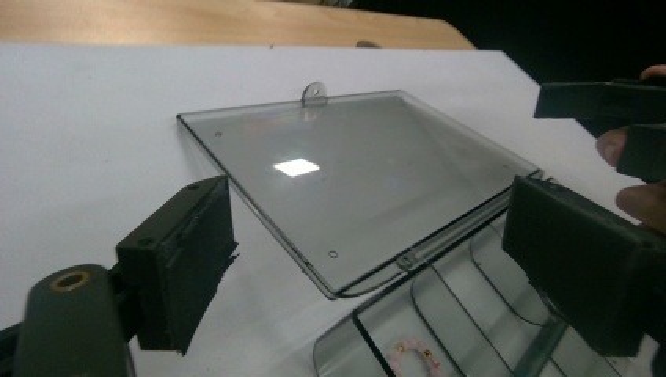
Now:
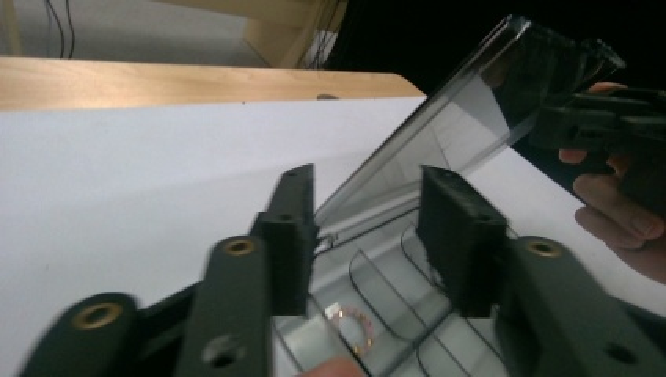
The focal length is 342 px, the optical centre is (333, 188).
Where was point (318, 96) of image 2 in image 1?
[357, 43]
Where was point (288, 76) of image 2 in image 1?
[321, 14]
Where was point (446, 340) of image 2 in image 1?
out of view
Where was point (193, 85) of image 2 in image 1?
[208, 20]
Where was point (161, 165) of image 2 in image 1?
[164, 130]
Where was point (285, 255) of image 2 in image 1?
on the gripper
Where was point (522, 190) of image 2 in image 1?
[590, 174]
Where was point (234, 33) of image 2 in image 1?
out of view
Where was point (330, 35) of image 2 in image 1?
out of view
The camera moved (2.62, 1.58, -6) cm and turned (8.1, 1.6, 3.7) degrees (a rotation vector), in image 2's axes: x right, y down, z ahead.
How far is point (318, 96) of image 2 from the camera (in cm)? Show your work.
Match in image 1: (357, 43)
Lens distortion: small
Without the rotation = (357, 43) rotated by (-8.1, -1.6, -3.7) degrees = (339, 96)
Parallax in x = 339 - 318 = 21 px
Pixels from centre = 339 - 333 = 6 px
Depth = (focal length × move right - pixels from centre × move ahead) / parallax = (342 × 2.62 - 6 × (-6)) / 21 = (896.04 - (-36)) / 21 = 932.04 / 21 = 44.4 cm
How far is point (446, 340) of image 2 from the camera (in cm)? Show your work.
Match in image 1: out of view, so can't triangulate
Depth by eye ≈ 21.3 cm
